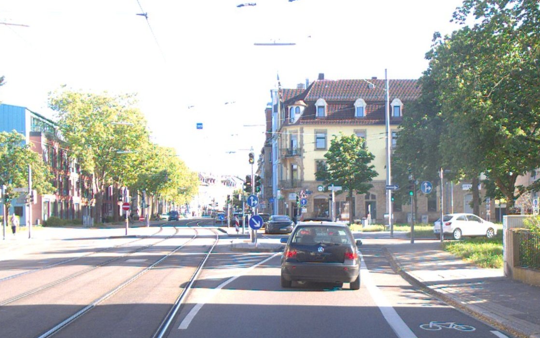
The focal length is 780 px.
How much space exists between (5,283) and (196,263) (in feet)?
23.6

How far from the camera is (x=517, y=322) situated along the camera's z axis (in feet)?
35.5

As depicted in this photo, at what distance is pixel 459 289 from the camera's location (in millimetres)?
15543

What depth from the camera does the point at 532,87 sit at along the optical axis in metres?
25.8

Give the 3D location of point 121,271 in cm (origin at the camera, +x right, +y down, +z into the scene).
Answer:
(-399, 264, 2113)

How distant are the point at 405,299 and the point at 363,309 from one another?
79.5 inches

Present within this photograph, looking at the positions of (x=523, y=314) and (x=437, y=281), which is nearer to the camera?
(x=523, y=314)

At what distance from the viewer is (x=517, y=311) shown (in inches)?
471

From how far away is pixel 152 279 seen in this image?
717 inches

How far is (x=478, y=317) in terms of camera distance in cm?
1196

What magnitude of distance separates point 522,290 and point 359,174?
61890mm

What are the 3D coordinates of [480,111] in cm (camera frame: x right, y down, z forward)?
(647, -169, 2380)

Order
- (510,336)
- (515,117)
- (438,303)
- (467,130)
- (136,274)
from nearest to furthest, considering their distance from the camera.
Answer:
(510,336) < (438,303) < (136,274) < (467,130) < (515,117)

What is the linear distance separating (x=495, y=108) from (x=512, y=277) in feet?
27.8

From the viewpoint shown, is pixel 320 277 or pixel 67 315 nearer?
pixel 67 315

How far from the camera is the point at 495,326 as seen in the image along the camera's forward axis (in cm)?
1097

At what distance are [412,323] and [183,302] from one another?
4.70m

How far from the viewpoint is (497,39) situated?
2532cm

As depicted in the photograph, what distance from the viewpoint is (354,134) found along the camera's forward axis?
3079 inches

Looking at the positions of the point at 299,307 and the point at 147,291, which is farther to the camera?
the point at 147,291

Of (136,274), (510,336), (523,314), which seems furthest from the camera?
(136,274)

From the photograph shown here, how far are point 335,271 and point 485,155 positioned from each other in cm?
1270

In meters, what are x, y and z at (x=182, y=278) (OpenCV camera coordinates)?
(-2.07, 2.49, 18.51)
